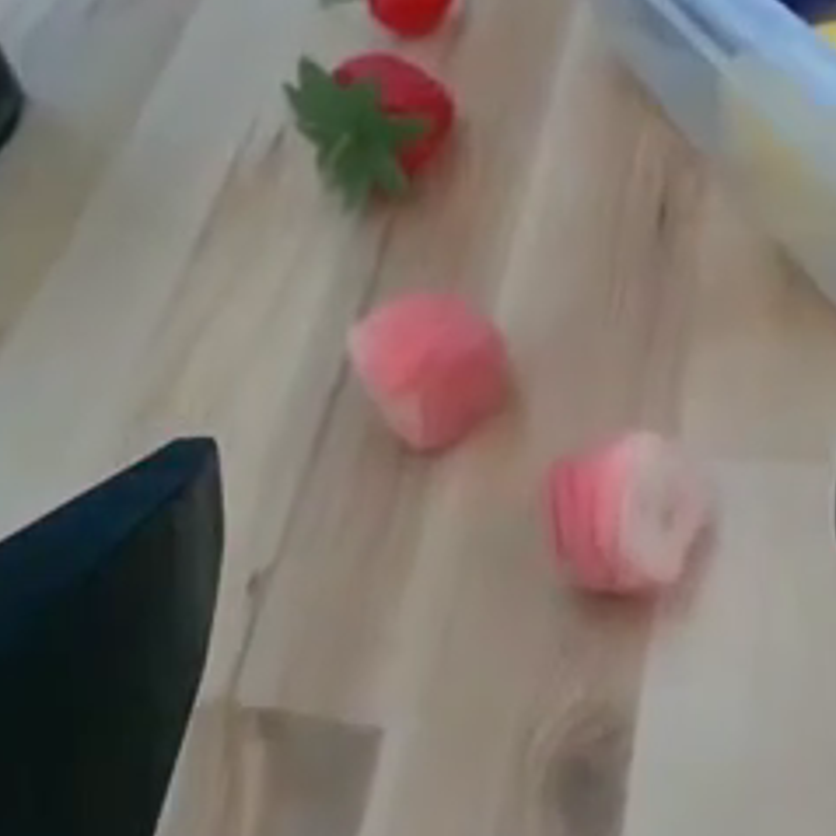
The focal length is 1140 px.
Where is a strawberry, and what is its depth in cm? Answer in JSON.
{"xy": [376, 110], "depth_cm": 27.1}
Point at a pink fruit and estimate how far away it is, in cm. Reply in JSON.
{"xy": [428, 358], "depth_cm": 22.5}
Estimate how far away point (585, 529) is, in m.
0.19
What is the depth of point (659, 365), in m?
0.23
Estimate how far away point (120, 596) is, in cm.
8.0
